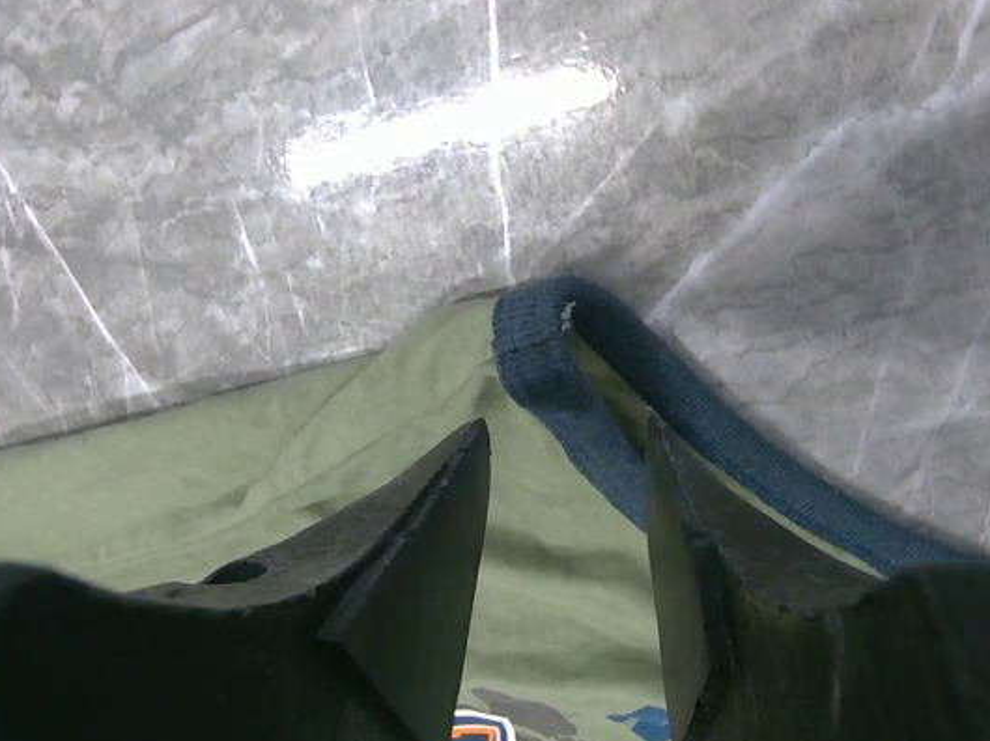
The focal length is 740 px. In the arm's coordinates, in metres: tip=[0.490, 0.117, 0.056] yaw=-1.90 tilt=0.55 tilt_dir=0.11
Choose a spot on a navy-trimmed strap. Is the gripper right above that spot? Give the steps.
Navy-trimmed strap: at (540, 370)
Spot straight below the gripper: (583, 406)
Offset right in the image ≈ -0.008 m
Offset up in the image ≈ 0.010 m
Image right, in the arm's axes = (cos(yaw), sin(yaw)) = (cos(-1.90), sin(-1.90)) = (-0.323, -0.946)
Image up, in the arm's axes = (-sin(yaw), cos(yaw)) = (0.946, -0.323)
Move = offset right × image right + offset up × image up = -0.008 × (-0.323, -0.946) + 0.010 × (0.946, -0.323) = (0.012, 0.004) m
New position = tip + move = (0.490, 0.117) + (0.012, 0.004) = (0.502, 0.121) m
Distance to move = √(0.012² + 0.004²) = 0.013 m
Lined up (within 0.02 m)? 0.013 < 0.02, so yes
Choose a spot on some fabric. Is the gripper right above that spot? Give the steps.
Fabric: at (157, 499)
Spot straight below the gripper: (583, 406)
Offset right in the image ≈ -0.147 m
Offset up in the image ≈ -0.060 m
Image right, in the arm's axes = (cos(yaw), sin(yaw)) = (cos(-1.90), sin(-1.90)) = (-0.323, -0.946)
Image up, in the arm's axes = (-sin(yaw), cos(yaw)) = (0.946, -0.323)
Move = offset right × image right + offset up × image up = -0.147 × (-0.323, -0.946) + (-0.060) × (0.946, -0.323) = (-0.009, 0.158) m
New position = tip + move = (0.490, 0.117) + (-0.009, 0.158) = (0.481, 0.275) m
Distance to move = √((-0.009)² + 0.158²) = 0.158 m
Lined up (within 0.02 m)? 0.158 ≥ 0.02, so no
